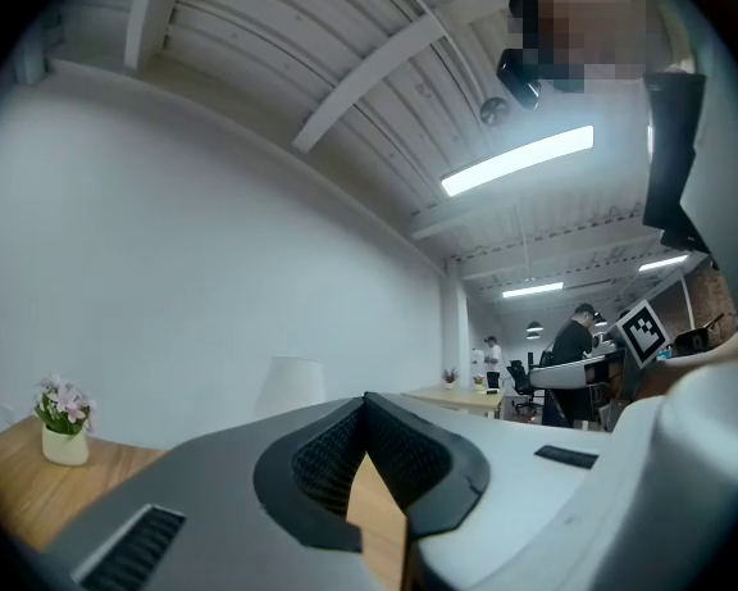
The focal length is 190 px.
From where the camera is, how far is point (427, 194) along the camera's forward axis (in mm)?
1806

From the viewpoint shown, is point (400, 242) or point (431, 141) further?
point (400, 242)

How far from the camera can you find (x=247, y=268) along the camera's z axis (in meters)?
1.039

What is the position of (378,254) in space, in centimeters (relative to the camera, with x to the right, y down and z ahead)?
(9.5, -40.5, 187.3)

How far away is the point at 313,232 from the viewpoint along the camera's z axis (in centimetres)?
138.9

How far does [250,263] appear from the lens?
3.456 ft

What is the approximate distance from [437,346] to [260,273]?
2244mm

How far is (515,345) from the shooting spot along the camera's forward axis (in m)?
3.964

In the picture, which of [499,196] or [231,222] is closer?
[231,222]

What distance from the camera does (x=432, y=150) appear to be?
1345 millimetres

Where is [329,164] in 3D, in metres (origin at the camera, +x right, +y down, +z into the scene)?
(-0.329, -1.108, 1.434)

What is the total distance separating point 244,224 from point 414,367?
6.663ft

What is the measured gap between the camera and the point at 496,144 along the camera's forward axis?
3.820 feet

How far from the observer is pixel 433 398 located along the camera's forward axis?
147.5cm

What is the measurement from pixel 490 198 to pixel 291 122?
1.846 metres

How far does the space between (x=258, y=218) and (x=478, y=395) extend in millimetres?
2269

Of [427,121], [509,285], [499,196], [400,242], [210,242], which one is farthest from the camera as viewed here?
[509,285]

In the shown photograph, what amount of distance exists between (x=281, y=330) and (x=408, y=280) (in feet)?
4.918

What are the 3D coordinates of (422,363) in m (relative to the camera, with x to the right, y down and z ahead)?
(0.621, 0.795, 2.146)

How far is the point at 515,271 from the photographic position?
3.001 m

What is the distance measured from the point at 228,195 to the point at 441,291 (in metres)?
2.750

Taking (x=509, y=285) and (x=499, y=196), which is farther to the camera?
(x=509, y=285)

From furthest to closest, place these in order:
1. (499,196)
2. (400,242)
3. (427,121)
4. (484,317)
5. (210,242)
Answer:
1. (484,317)
2. (400,242)
3. (499,196)
4. (427,121)
5. (210,242)
